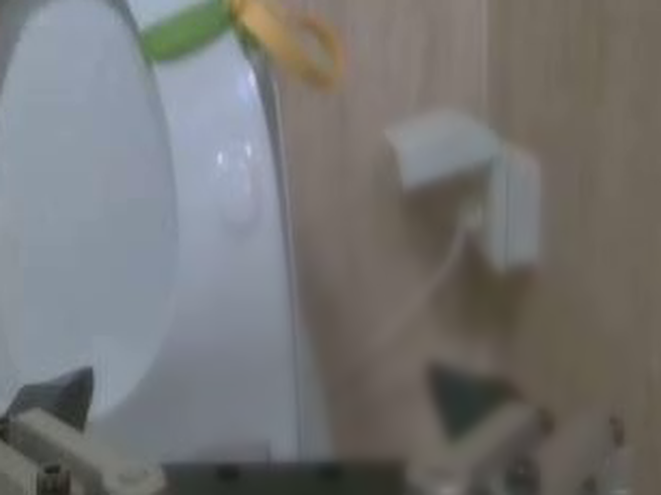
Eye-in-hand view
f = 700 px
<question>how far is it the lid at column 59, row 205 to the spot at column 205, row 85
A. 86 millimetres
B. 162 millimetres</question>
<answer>B</answer>
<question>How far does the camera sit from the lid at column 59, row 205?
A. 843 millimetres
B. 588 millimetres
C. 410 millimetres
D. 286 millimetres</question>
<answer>B</answer>
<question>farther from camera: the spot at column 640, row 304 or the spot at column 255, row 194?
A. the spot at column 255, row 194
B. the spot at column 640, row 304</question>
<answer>B</answer>
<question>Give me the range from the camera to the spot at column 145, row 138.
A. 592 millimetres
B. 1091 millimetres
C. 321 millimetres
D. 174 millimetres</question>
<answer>A</answer>
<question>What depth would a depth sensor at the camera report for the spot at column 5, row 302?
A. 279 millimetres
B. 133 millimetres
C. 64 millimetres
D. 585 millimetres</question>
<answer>D</answer>
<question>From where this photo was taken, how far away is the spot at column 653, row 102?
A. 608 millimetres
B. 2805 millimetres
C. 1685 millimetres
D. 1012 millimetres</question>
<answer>A</answer>
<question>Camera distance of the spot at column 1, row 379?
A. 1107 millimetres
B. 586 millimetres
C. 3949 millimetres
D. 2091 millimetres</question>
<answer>B</answer>
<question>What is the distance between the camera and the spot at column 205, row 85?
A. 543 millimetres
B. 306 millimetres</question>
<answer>A</answer>
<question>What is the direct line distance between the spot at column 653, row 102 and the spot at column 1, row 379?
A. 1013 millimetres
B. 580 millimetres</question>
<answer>B</answer>
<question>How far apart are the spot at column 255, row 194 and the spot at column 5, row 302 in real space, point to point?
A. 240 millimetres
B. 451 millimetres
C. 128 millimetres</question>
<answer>A</answer>
